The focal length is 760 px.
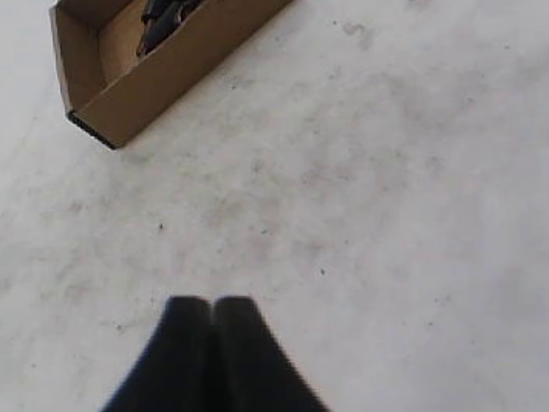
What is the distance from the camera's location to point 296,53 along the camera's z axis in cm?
39.7

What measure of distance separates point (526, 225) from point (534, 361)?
1.89 inches

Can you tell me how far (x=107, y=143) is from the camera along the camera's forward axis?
0.448 meters

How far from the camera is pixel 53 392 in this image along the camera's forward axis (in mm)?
374

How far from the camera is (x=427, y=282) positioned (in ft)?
0.935

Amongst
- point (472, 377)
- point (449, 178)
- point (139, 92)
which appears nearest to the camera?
point (472, 377)

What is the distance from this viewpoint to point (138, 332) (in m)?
0.361

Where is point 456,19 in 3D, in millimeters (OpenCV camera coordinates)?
(81, -83, 341)

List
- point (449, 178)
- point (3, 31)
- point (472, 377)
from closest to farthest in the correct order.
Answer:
1. point (472, 377)
2. point (449, 178)
3. point (3, 31)

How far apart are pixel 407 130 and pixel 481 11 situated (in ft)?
0.207

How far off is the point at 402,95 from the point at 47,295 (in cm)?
22.2

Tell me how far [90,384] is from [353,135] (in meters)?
0.169

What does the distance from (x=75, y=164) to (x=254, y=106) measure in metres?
0.141

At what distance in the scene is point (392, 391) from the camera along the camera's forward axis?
0.893 ft

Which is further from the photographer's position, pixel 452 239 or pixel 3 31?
pixel 3 31

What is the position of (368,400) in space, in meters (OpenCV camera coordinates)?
(0.032, 0.067, 0.275)

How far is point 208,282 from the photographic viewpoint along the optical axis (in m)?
0.350

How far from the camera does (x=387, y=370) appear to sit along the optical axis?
0.907 ft

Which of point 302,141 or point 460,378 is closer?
point 460,378

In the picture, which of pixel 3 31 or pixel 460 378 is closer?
pixel 460 378

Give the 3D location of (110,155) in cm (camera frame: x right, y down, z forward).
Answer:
(-9.9, -3.0, 45.3)

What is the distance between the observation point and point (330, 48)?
15.04 inches

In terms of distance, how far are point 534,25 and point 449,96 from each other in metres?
0.043
